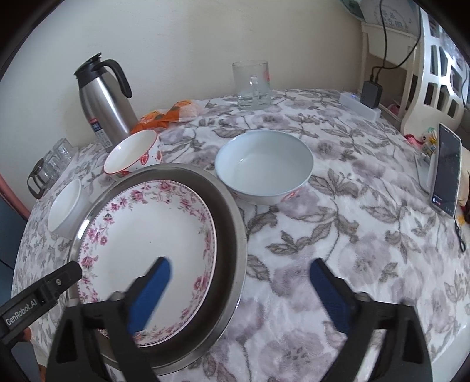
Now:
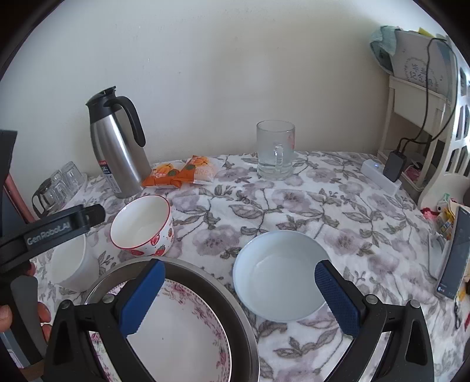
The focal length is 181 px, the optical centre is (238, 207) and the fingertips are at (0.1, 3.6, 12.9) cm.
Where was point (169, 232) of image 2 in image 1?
[158, 154]
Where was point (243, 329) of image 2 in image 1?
[227, 206]
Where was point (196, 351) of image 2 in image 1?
[184, 249]
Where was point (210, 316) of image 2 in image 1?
[194, 200]
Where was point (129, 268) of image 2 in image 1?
[120, 184]
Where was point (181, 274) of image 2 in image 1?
[167, 173]
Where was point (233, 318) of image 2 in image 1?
[216, 196]
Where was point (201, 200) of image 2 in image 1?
[186, 131]
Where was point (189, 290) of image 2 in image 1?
[174, 182]
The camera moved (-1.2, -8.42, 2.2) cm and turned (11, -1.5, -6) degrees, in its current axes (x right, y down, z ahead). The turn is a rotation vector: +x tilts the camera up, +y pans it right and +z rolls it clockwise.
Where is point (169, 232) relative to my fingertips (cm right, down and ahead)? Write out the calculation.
Same point in image 1: (158, 154)
Lens distortion: too large to triangulate
Depth ≈ 26.1 cm
Right of the camera ≈ -10.4 cm
Down from the camera ≈ 3.9 cm
From the fingertips = (right, down, depth) - fingertips = (-10.4, 3.9, 26.1) - (0.1, 3.6, 12.9) = (-10.5, 0.3, 13.2) cm
Between the fingers? no
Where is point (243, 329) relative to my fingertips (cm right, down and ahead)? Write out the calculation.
Same point in image 1: (227, 206)
Lens distortion: too large to triangulate
Depth ≈ 13.7 cm
Right of the camera ≈ 0.4 cm
Down from the camera ≈ 11.1 cm
From the fingertips = (right, down, depth) - fingertips = (0.4, 11.1, 13.7) - (0.1, 3.6, 12.9) = (0.3, 7.5, 0.8) cm
Between the fingers? no
